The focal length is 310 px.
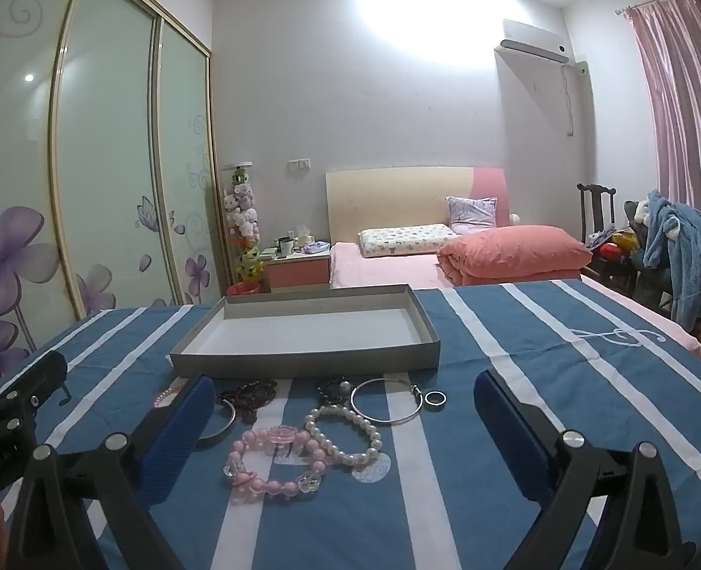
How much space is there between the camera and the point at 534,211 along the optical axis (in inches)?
95.59

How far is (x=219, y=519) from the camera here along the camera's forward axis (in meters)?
0.165

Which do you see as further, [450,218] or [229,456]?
[450,218]

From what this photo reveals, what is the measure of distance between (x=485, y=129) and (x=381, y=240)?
1396 mm

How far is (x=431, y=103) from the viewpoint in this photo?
2159 millimetres

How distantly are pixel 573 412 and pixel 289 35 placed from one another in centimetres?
285.5

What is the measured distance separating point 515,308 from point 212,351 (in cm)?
48.1

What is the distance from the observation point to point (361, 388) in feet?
1.051

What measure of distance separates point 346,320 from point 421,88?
7.817 feet

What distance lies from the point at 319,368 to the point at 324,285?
1864 mm

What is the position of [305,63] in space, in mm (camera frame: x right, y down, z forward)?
(-353, -1762, 2025)

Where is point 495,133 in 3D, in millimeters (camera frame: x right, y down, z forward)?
(1230, -1284, 2232)

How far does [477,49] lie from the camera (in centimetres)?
199.4

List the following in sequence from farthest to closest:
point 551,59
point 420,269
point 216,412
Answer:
point 551,59 > point 420,269 > point 216,412

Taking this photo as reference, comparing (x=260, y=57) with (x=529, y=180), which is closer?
(x=260, y=57)

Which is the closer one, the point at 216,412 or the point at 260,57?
the point at 216,412

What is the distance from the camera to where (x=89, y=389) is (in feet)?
0.992

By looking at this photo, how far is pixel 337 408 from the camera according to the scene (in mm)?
281

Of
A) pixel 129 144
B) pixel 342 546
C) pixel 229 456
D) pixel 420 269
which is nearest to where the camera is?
pixel 342 546

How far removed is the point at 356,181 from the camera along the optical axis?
2277 mm

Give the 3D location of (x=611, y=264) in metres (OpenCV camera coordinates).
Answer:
(1.928, -0.156, 1.708)

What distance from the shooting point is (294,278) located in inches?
86.03

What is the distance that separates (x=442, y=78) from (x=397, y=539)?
2.783 meters
